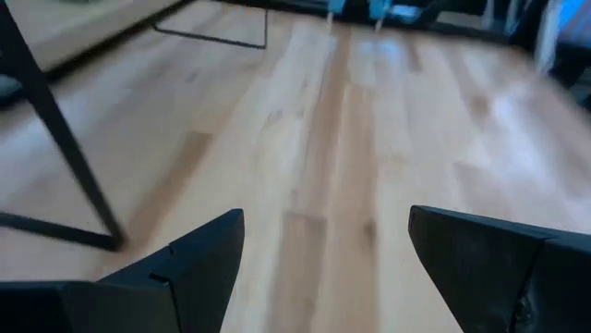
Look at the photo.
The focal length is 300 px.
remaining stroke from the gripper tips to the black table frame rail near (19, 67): 1.4 inches.
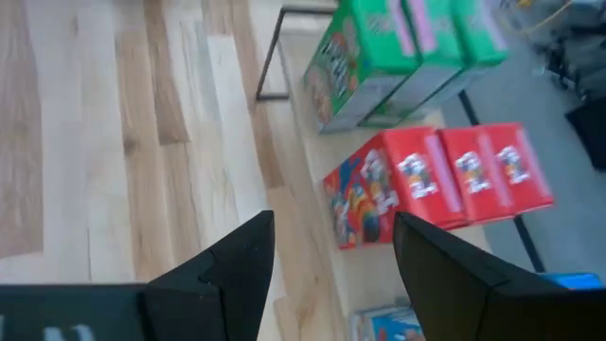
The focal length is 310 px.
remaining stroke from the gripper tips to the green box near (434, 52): 6.4 inches.
